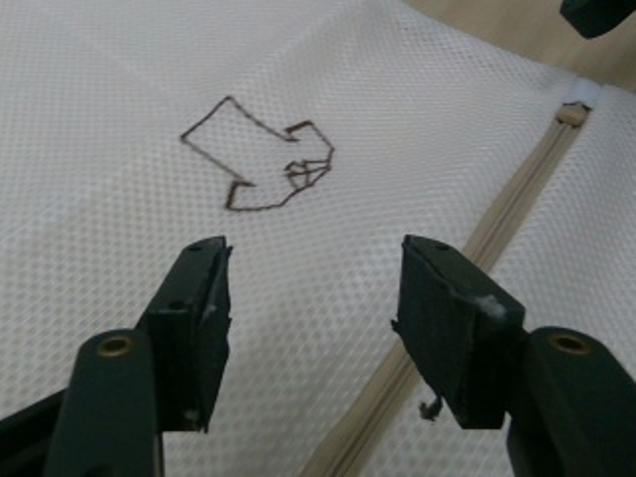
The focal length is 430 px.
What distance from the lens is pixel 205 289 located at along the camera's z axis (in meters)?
0.080

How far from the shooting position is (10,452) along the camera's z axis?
58 mm

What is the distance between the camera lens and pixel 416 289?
9.4 cm

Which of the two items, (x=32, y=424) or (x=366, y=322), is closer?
(x=32, y=424)

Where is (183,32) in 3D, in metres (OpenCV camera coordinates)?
(-0.074, -0.114, 0.232)

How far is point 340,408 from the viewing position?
0.136m

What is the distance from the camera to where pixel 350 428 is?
0.133 meters

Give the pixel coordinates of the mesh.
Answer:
(10, 150)

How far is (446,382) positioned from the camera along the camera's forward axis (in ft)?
0.271

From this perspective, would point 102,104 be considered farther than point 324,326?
Yes

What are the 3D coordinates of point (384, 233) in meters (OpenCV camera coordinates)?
(0.026, -0.002, 0.172)

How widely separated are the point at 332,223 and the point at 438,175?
56 mm

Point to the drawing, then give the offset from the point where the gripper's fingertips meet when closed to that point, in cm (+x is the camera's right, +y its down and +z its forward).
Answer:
(263, 158), offset (-2.5, -4.2, 7.6)

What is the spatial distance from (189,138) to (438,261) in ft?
0.452

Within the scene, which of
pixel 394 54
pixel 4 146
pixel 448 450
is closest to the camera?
pixel 448 450

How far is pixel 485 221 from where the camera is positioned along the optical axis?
0.187 meters

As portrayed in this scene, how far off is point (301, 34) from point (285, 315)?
164 mm

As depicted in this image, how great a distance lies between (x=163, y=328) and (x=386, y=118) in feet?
0.565

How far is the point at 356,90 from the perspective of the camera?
22.3cm
